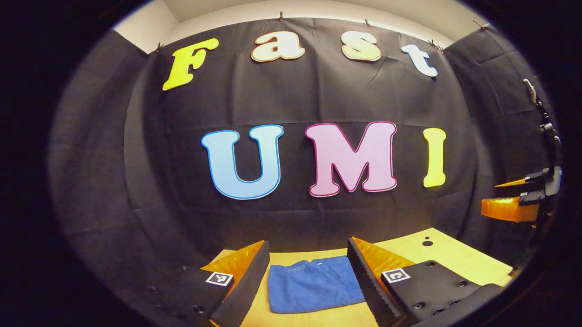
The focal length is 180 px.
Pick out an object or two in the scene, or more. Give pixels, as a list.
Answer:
- soft blue cloth garment (313, 291)
- pale yellow wooden bench (461, 262)

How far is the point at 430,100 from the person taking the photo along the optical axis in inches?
20.27

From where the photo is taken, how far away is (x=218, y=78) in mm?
570

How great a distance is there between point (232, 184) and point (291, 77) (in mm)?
494

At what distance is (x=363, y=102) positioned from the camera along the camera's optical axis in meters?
0.544

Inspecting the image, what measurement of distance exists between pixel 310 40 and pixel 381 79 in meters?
0.337

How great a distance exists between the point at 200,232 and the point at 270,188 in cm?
42.9

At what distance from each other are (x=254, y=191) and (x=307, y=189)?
0.193 m

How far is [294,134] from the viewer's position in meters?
0.588

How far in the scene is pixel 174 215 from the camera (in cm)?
64.2

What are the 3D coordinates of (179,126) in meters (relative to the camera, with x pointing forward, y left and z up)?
(0.596, 0.471, 0.177)

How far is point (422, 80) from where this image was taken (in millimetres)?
502

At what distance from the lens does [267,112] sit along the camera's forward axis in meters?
0.581

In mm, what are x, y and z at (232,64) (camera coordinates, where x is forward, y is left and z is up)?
(557, 242, 452)

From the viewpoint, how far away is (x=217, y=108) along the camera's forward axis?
58.7 cm
